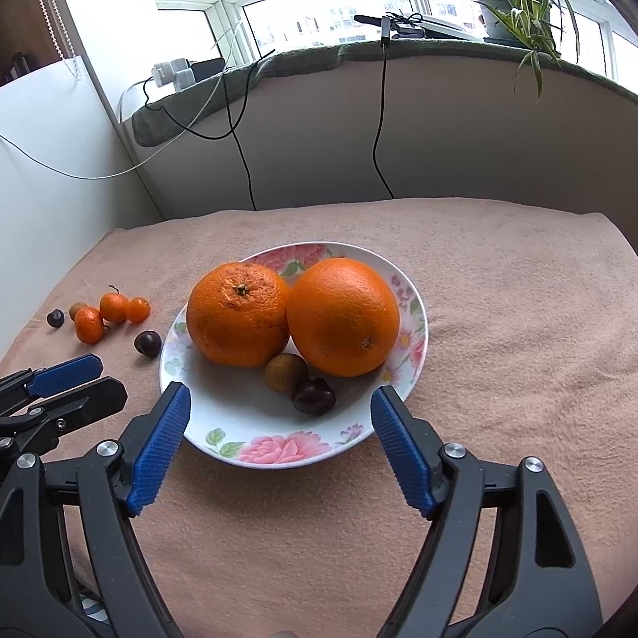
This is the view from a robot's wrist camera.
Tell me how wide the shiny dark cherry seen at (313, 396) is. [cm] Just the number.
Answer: 2.2
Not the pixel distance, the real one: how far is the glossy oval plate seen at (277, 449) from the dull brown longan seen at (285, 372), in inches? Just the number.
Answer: 1.9
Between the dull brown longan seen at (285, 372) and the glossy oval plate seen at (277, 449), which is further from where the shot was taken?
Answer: dull brown longan
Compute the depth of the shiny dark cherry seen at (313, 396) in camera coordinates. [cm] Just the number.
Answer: 16.2
